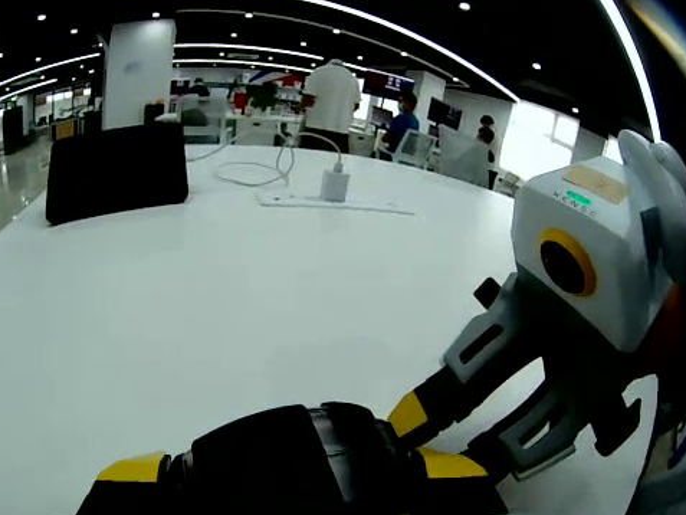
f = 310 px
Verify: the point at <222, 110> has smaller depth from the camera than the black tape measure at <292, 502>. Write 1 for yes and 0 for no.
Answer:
0
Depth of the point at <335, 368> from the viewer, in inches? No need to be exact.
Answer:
Around 8 in.
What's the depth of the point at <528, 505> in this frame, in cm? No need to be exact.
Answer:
About 12 cm.
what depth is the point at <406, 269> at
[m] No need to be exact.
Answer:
Around 0.36 m.
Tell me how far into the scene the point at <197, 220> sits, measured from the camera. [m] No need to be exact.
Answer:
Approximately 0.36 m.
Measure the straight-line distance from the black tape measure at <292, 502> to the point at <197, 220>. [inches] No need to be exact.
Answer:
Around 15 in.
